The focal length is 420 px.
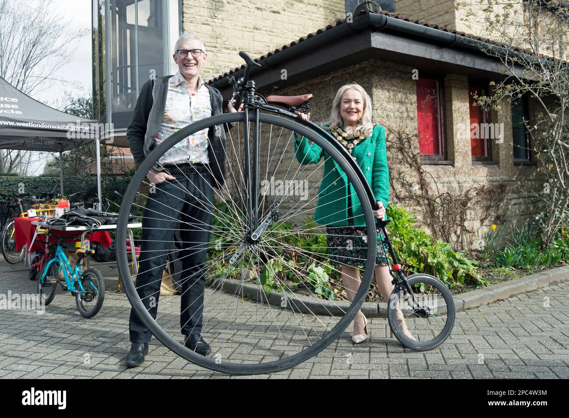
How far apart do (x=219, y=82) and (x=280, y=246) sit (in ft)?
19.8

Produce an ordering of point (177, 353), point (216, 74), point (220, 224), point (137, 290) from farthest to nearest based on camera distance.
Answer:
point (216, 74), point (220, 224), point (137, 290), point (177, 353)

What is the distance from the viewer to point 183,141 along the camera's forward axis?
2818 mm

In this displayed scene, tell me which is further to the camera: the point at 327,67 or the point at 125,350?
the point at 327,67

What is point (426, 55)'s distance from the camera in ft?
19.2

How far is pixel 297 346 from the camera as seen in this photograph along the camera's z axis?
321 centimetres

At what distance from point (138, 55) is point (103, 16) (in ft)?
8.09

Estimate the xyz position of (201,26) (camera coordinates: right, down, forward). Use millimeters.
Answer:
(-2198, -4805, 11117)

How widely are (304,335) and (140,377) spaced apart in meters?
1.37

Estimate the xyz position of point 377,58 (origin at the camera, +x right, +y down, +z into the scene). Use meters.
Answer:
(1.32, -2.12, 5.94)

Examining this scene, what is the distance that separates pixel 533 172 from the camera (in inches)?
315

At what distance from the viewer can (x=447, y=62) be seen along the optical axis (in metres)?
6.07

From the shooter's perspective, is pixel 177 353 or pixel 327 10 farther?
pixel 327 10

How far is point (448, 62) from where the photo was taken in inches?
240

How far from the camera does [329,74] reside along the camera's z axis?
21.6 ft

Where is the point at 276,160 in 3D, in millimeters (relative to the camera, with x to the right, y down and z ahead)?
(-141, -844, 7363)

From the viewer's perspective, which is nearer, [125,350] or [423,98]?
[125,350]

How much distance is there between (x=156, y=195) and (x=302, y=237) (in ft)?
9.98

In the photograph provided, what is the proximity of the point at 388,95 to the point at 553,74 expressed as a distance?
236 centimetres

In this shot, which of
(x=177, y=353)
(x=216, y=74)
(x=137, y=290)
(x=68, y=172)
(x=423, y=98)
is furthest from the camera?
(x=68, y=172)

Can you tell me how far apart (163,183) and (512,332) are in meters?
3.03

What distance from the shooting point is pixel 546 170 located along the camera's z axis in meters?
7.44

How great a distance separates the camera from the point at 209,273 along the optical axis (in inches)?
219
